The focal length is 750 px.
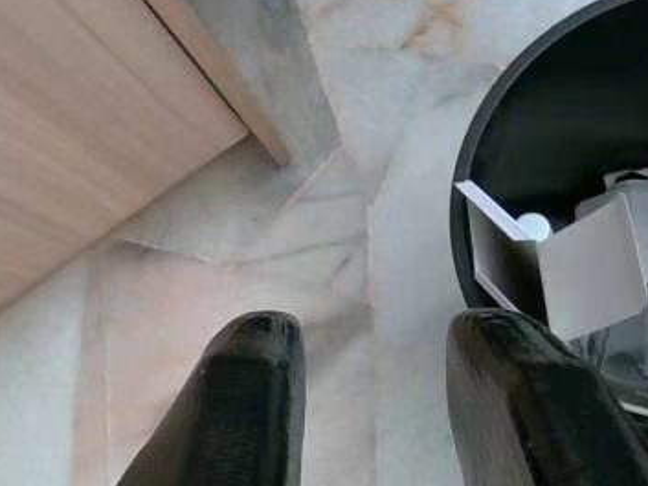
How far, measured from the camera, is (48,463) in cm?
78.4

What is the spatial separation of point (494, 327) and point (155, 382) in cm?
73.1

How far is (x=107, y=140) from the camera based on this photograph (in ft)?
2.002

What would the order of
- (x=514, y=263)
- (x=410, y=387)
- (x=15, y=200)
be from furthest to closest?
(x=410, y=387) → (x=15, y=200) → (x=514, y=263)

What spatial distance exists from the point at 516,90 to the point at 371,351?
33.2 cm

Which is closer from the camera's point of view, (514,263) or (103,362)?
(514,263)

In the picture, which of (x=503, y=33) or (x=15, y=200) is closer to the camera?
(x=15, y=200)

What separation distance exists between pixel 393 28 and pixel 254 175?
22.1cm

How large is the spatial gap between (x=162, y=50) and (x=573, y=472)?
1.769 ft

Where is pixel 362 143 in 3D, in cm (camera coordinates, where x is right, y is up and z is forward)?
(4.0, 10.5, 79.4)

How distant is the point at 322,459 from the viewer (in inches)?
28.14

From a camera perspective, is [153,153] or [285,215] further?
[285,215]

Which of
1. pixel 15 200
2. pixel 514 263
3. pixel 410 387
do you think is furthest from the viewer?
pixel 410 387

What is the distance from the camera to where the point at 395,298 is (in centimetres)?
74.2

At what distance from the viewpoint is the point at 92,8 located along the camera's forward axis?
0.488 meters

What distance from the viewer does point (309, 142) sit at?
0.808 meters

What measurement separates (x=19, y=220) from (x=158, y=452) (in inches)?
24.64

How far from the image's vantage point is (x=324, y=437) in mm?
720

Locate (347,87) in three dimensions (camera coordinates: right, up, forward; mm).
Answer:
(25, 169, 816)

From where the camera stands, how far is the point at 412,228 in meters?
0.757

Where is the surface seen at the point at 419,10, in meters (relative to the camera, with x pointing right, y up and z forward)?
(0.103, 0.254, 0.823)

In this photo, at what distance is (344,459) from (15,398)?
377mm

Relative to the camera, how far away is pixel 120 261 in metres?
0.823
